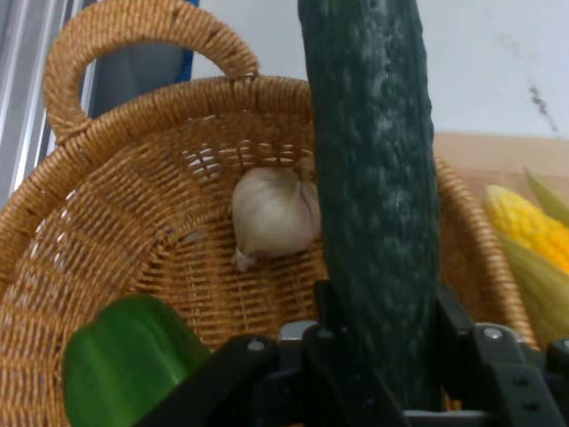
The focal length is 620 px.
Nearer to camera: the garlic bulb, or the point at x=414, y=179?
point at x=414, y=179

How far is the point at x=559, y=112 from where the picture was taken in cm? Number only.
34.3

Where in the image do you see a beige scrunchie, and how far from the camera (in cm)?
beige scrunchie not visible

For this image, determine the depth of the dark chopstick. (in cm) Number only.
dark chopstick not visible

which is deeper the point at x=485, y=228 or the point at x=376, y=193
point at x=485, y=228

